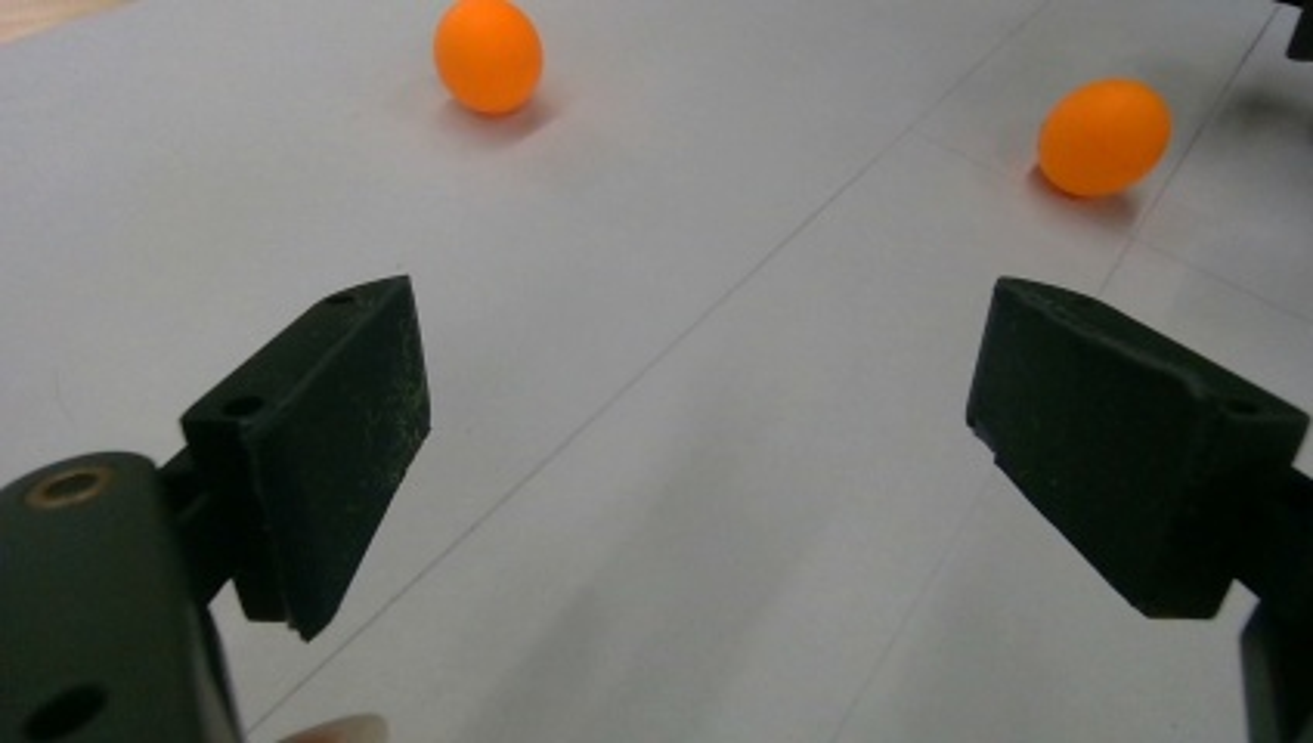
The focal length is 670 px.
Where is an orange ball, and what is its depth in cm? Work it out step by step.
Pixel: (1107, 131)
Opposite edges: (1065, 99), (1141, 175)
Size in pixels = √((1141 − 1065)² + (175 − 99)²) = 107 px
Actual size ≈ 3.8 cm
Depth = focal length × actual size ÷ size in pixels = 670 × 3.8 ÷ 107 = 23.8 cm
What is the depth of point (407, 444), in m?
0.098
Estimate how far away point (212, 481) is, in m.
0.068
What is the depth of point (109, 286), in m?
0.198
